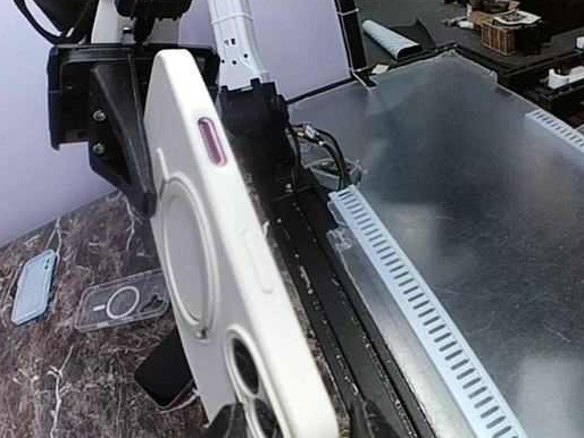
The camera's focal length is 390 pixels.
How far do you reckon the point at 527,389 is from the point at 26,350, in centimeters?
They're about 62.3 cm apart.

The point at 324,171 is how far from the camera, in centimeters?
Maybe 57.3 cm.

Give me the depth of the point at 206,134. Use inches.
Roughly 4.5 in.

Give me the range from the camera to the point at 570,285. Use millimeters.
Close to 330 mm.

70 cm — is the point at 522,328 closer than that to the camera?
yes

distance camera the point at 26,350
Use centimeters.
It's roughly 45.9 cm from the lens.

